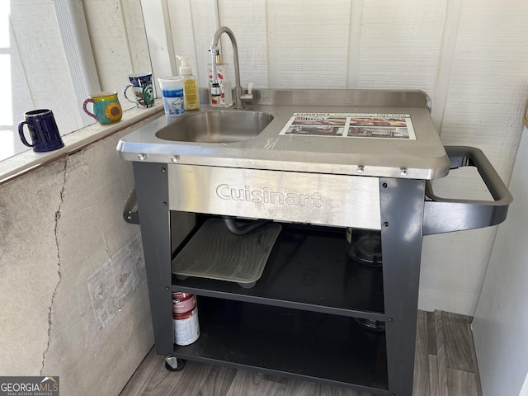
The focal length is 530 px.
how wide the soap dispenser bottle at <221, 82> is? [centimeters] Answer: about 7.2 cm
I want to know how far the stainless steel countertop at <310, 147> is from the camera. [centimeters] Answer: about 136.5 cm
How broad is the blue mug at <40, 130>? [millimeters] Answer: about 122 mm
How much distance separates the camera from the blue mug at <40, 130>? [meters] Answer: about 1.379 m
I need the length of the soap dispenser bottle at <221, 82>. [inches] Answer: about 7.1 in
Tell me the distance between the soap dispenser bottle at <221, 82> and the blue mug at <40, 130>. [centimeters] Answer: about 61.6 cm
